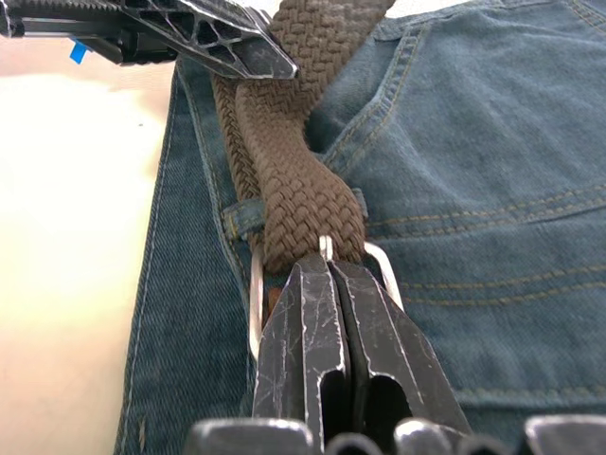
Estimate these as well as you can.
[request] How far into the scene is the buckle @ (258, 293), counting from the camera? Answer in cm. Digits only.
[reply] 10.3
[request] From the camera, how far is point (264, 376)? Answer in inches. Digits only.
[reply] 2.3
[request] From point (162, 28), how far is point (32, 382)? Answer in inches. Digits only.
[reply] 5.3
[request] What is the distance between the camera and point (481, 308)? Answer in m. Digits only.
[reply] 0.120
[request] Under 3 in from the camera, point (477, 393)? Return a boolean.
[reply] false
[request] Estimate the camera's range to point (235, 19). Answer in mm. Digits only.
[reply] 138
